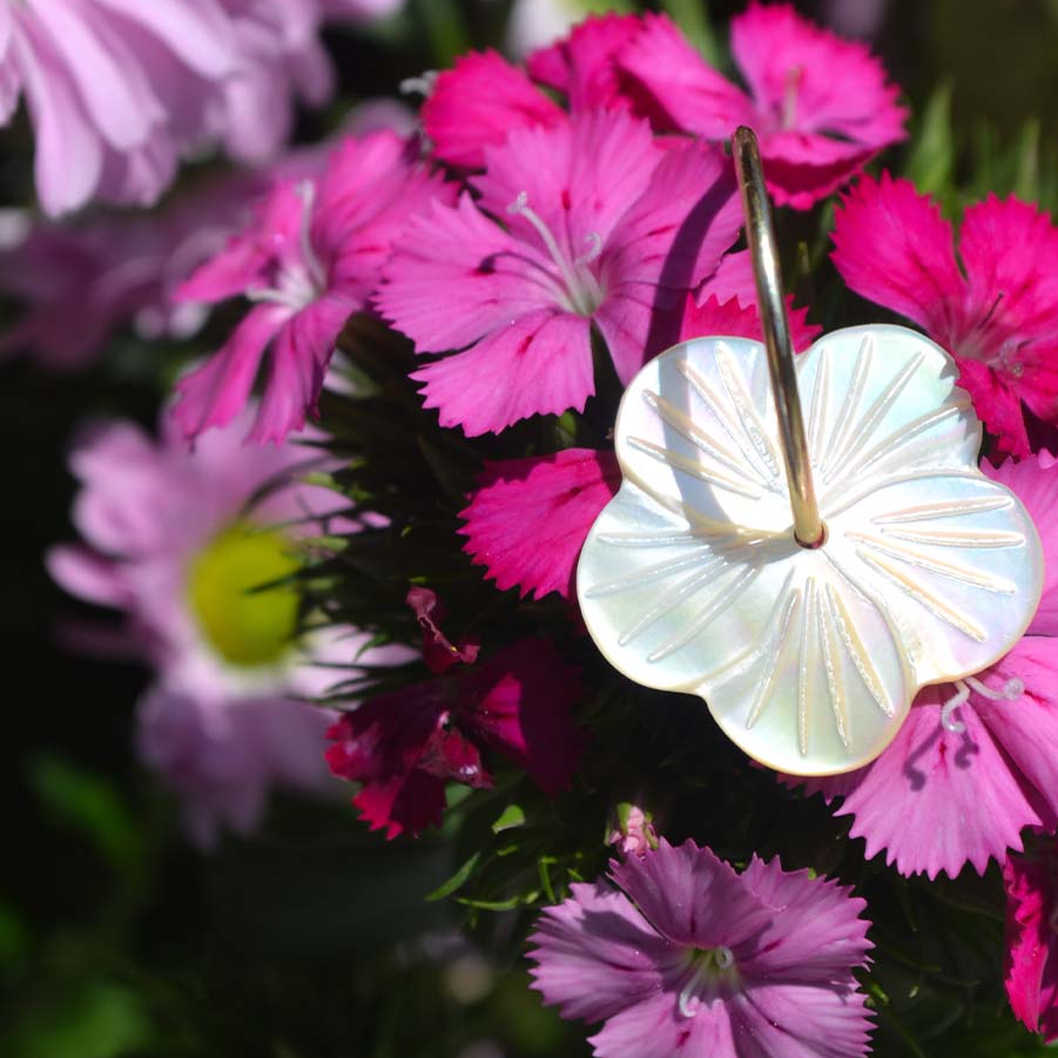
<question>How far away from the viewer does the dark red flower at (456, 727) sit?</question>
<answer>That's 177 millimeters.</answer>
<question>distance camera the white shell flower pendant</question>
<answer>It's 166 millimeters away.</answer>
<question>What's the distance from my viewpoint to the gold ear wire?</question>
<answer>About 161 millimeters from the camera.</answer>
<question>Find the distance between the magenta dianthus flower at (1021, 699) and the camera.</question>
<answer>Close to 166 millimeters.</answer>
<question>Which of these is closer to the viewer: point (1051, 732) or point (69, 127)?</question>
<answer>Pretty sure it's point (1051, 732).</answer>
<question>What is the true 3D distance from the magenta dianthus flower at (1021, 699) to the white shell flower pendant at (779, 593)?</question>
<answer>Roughly 19 millimeters.</answer>
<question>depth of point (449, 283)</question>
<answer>That's 180 millimeters.</answer>
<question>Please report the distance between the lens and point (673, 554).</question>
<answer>It's about 167 millimeters away.</answer>
